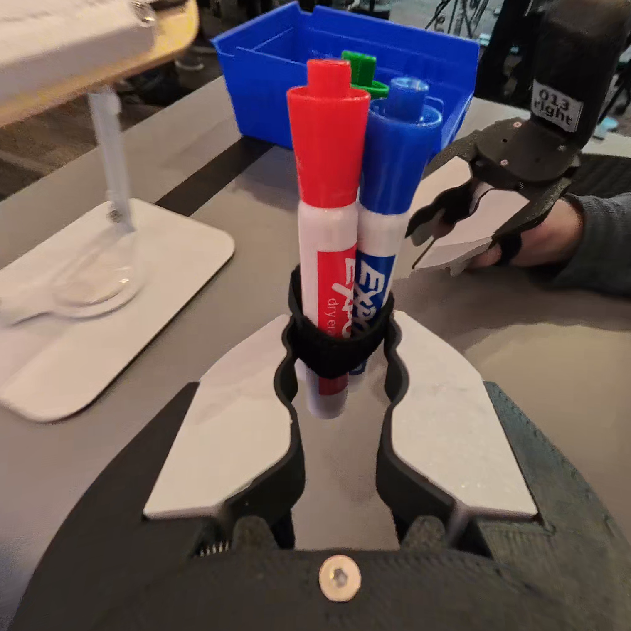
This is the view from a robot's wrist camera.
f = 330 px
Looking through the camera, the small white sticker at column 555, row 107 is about 0.237 meters away.
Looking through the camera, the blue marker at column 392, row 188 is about 0.085 meters away.
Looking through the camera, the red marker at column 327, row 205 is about 0.085 meters away.
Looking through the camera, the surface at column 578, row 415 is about 0.248 meters away.
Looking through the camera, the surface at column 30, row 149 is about 1.887 meters away.
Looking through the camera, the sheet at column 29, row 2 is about 0.209 meters away.
